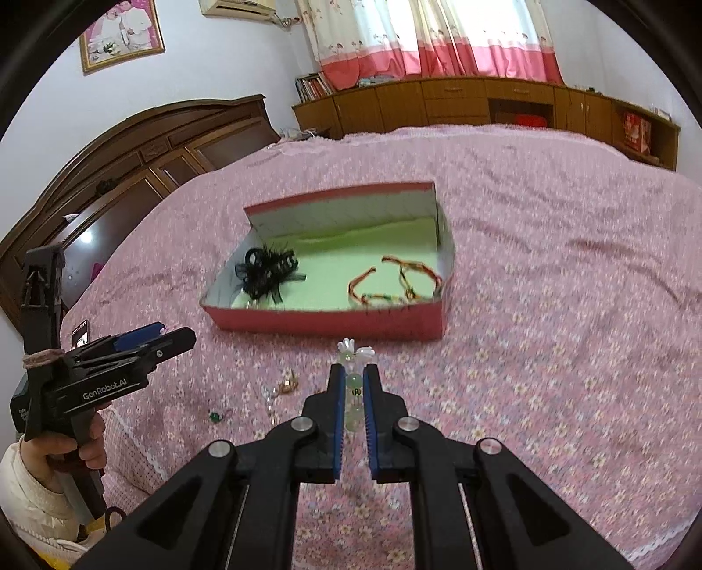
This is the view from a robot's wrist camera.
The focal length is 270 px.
The scene depth at the spot at (247, 112) is one thousand four hundred sixteen millimetres.
In this image, the spot at (576, 258) is behind the spot at (426, 393) by roughly thirty-four millimetres.
The camera sees the spot at (376, 121) at a depth of one thousand eight hundred seventy millimetres.
